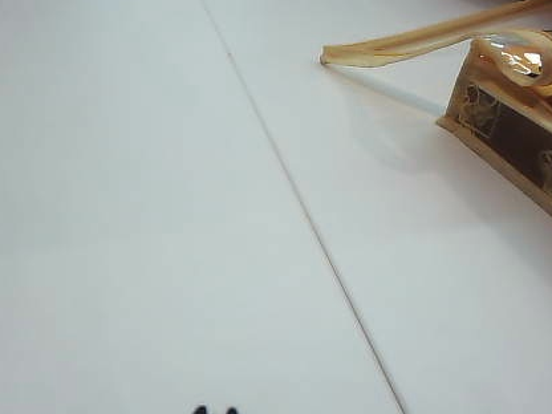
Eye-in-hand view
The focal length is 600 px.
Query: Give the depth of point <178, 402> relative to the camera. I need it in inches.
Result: 9.0 in
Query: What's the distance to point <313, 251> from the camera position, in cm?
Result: 29.6 cm
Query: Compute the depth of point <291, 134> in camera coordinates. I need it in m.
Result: 0.373 m
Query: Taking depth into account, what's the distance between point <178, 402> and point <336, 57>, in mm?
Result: 301 mm
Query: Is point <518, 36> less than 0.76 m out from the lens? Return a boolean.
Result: True
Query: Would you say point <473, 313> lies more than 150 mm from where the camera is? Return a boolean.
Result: True
